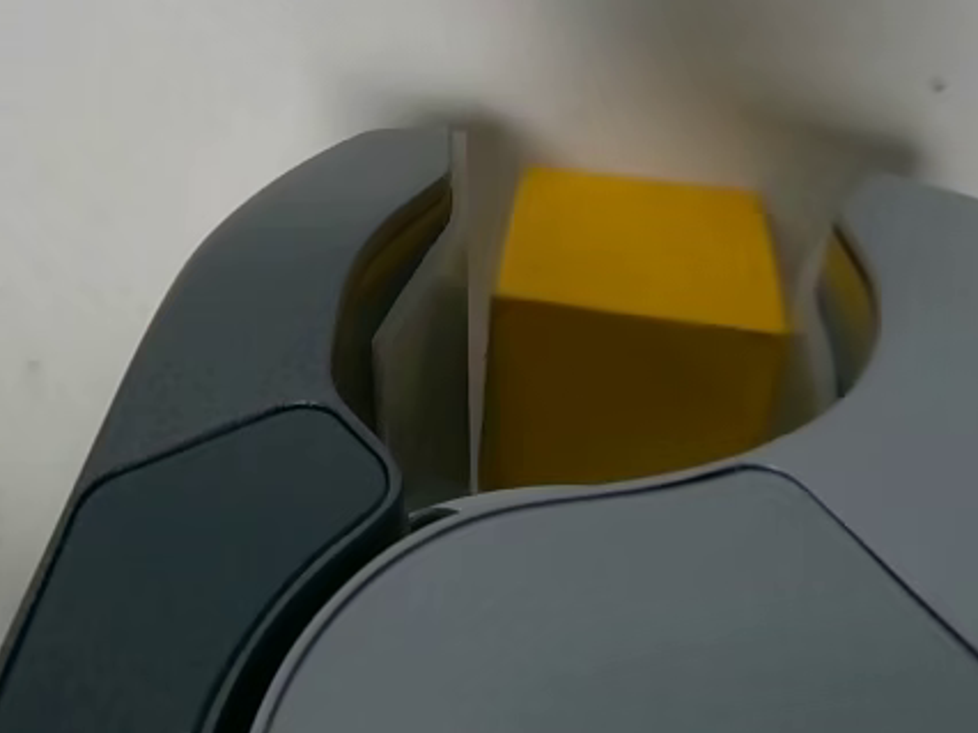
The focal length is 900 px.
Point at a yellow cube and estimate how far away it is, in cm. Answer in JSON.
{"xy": [637, 355], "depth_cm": 11.5}
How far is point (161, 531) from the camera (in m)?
0.068
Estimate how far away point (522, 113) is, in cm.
14.5
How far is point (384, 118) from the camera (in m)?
0.152
